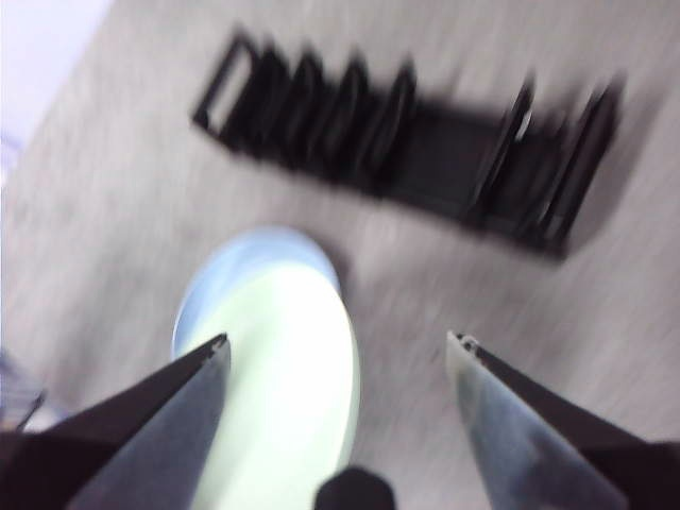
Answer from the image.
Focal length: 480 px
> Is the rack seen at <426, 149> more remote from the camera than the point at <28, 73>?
No.
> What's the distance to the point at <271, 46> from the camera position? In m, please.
0.516 meters.
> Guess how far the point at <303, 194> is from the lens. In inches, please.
21.0 inches.
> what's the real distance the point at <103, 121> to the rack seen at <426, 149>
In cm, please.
52.0 centimeters.
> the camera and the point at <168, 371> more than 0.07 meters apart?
Yes.
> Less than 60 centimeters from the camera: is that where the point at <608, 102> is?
Yes.
